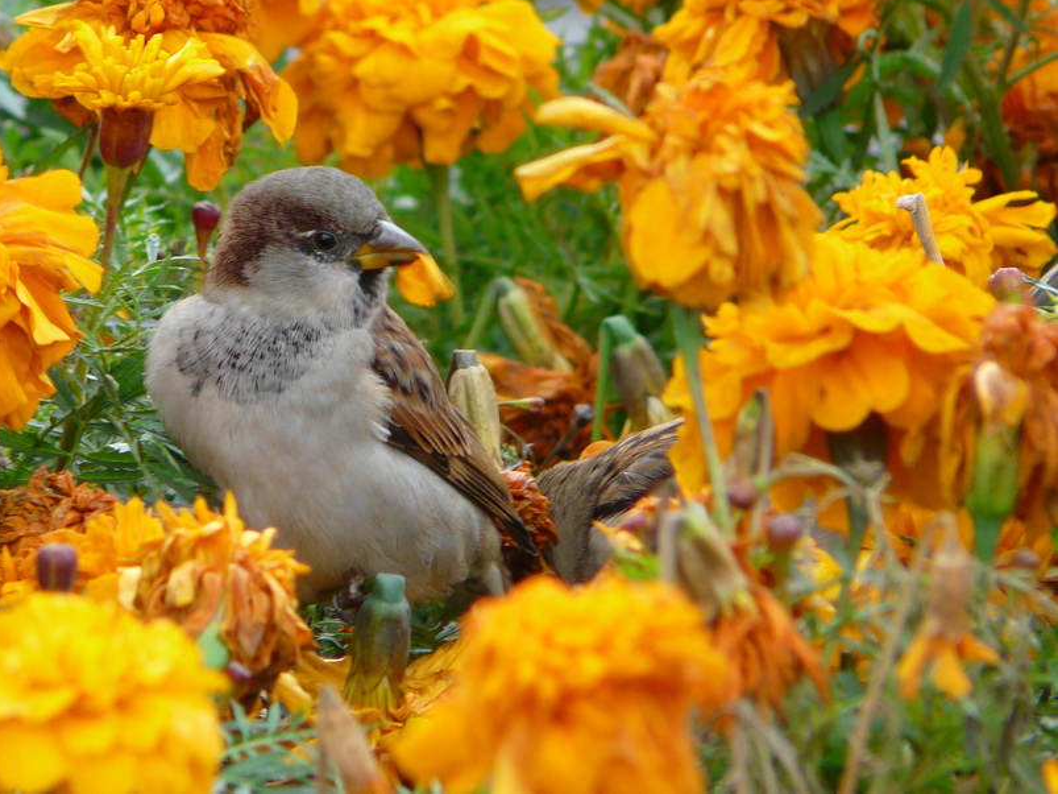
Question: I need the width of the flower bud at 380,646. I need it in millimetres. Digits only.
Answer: 9

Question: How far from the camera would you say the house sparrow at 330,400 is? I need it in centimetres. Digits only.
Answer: 47.8

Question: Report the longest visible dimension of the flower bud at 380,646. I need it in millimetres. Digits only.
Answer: 21

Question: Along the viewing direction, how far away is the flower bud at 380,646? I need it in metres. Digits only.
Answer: 0.392

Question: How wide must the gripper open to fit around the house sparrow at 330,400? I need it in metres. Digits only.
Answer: 0.048

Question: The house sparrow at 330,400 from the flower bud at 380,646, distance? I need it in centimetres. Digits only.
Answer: 9.3

